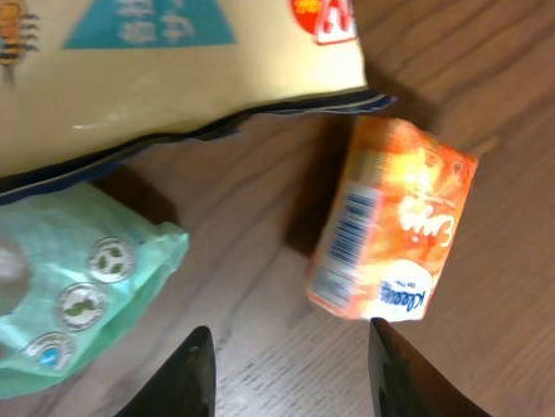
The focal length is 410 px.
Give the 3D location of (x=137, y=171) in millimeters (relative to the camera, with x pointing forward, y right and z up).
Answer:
(151, -51, 13)

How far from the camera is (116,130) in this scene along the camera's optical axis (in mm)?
91

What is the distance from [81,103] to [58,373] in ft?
0.275

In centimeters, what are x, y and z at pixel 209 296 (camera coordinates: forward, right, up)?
(17.0, -2.8, -3.7)

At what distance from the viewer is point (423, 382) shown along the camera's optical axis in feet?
0.212

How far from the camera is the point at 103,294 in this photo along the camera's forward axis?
0.125m

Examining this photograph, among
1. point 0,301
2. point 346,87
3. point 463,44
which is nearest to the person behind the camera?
point 0,301

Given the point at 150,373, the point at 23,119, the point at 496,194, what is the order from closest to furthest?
the point at 23,119 < the point at 150,373 < the point at 496,194

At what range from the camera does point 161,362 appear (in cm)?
16.9

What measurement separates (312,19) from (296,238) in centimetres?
9.8

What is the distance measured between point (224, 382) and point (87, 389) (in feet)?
0.183

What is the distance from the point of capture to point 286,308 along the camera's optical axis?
185 mm

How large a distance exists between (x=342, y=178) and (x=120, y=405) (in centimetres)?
13.0

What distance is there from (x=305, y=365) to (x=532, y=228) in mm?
152

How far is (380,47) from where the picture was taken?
174 mm

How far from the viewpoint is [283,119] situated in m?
0.166

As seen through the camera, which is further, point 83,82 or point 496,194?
point 496,194

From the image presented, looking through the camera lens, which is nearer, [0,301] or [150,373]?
[0,301]

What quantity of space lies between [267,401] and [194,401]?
0.444 ft

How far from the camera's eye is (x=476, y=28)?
0.621ft

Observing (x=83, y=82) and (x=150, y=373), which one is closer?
(x=83, y=82)

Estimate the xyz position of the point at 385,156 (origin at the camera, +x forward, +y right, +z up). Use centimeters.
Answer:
(15.4, 4.1, 1.9)

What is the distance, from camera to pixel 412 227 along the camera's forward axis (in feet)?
0.524
